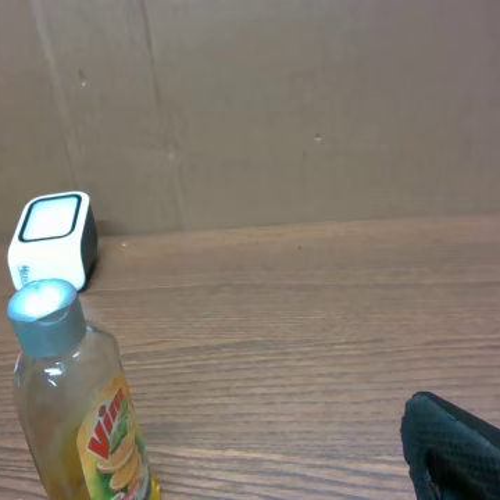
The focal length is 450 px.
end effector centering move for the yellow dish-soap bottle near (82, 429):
left: 5.1 cm, down: 9.7 cm
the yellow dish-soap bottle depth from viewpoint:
21.5 cm
